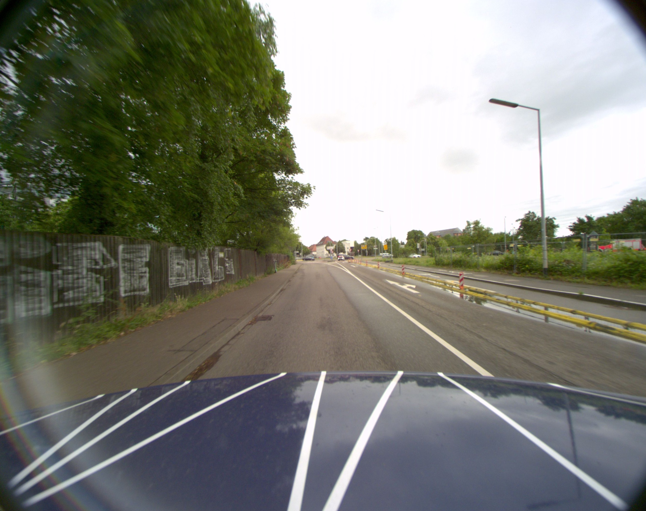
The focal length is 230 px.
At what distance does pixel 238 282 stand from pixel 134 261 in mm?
7088

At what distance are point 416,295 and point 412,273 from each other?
34.8 ft

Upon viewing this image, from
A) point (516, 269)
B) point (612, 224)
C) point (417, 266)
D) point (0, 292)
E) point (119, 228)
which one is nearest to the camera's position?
point (0, 292)

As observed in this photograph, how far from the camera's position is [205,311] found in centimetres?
680

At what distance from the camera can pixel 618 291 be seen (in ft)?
26.5

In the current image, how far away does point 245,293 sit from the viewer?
10.3 m

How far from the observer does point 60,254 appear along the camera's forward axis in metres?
4.05

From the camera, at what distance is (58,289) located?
13.1 feet

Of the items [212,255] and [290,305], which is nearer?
[290,305]

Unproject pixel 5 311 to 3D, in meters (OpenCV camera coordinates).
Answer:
(-4.69, 0.79, 3.34)

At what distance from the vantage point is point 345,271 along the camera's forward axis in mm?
22758

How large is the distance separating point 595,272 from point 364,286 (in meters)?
9.55

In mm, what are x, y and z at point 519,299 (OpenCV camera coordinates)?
(6965, 1472, 8078)

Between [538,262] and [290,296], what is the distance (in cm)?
1312

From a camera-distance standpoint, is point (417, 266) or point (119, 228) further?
point (417, 266)

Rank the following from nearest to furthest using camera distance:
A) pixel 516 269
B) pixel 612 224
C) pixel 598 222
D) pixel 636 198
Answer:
pixel 516 269, pixel 636 198, pixel 612 224, pixel 598 222

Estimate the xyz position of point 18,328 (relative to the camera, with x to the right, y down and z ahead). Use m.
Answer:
(-4.62, 1.05, 3.42)

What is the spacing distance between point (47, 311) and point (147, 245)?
2.96 m

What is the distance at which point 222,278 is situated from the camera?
33.8 feet

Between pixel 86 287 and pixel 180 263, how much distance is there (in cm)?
279

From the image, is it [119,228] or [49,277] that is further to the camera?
[119,228]

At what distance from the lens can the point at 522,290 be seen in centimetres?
954

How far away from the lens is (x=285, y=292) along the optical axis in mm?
11222
